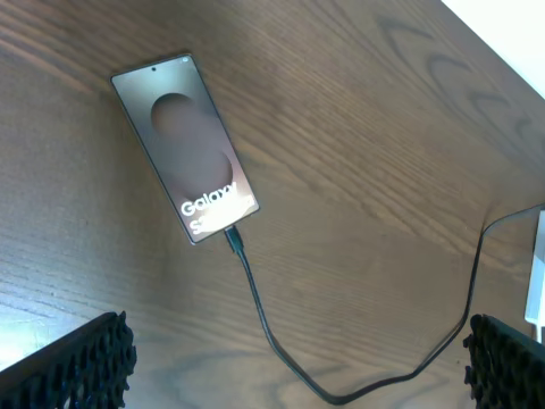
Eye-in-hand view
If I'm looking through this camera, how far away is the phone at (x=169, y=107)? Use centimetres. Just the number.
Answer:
33.3
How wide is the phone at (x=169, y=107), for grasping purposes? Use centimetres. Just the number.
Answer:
7.6
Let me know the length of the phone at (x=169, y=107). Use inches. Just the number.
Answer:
6.3
